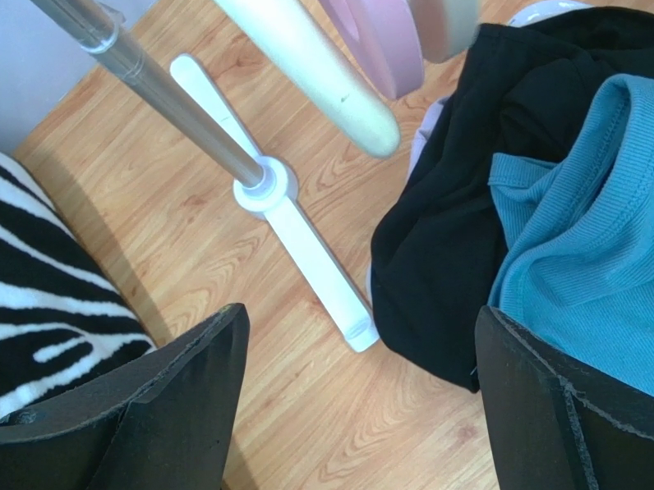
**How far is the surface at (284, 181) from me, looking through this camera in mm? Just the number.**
514

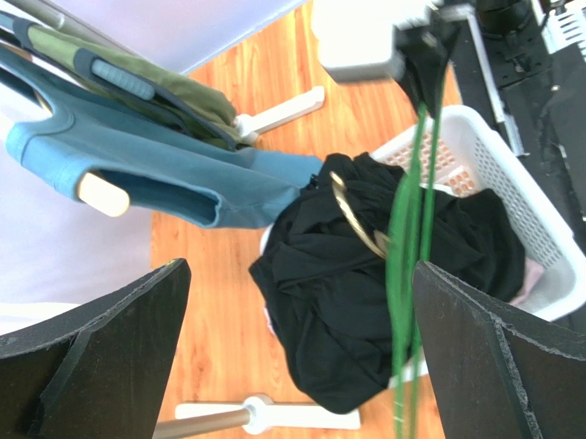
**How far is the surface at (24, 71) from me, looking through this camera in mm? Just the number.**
457

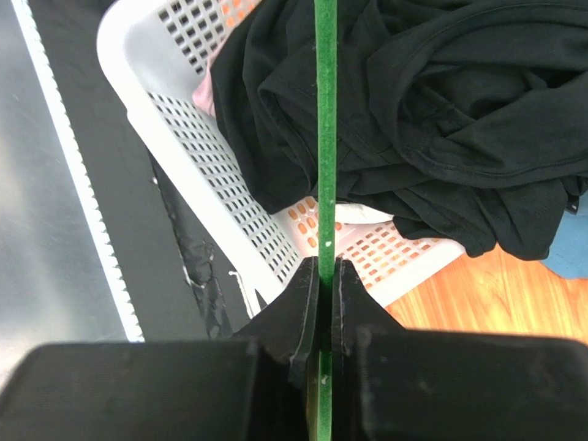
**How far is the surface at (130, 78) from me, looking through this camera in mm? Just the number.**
268

